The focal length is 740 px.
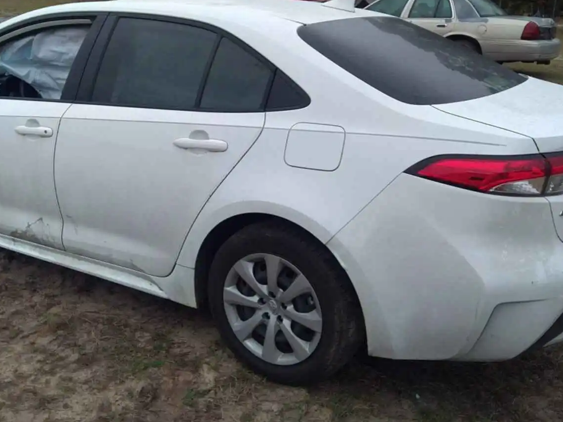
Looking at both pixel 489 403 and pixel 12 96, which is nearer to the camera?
pixel 489 403

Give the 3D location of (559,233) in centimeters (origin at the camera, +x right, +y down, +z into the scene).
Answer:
(99, 8, 277)

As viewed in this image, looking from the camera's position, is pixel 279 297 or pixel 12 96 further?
pixel 12 96

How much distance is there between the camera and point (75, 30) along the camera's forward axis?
12.1 feet

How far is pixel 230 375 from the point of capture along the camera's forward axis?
3.20 meters

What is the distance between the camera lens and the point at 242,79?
3127 millimetres

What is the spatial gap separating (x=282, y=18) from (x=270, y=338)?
1.41 m

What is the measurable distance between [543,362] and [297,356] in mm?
1194

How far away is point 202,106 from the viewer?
3.17m

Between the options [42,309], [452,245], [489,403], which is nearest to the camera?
[452,245]

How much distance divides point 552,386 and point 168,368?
1630mm

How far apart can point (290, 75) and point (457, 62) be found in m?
0.91

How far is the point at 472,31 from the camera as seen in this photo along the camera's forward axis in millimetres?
13058

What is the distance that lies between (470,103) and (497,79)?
0.56 m

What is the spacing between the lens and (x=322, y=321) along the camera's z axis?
290 cm

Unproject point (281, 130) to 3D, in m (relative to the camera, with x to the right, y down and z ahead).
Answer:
(0.00, -0.32, 2.93)

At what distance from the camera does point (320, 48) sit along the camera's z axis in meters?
3.08

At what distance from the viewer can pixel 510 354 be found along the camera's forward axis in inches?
111

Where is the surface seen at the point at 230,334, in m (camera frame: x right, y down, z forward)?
(-0.22, 0.53, 3.21)

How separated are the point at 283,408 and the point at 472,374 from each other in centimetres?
89

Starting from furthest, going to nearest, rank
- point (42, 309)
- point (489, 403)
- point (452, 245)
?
point (42, 309) > point (489, 403) > point (452, 245)

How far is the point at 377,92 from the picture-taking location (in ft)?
9.45
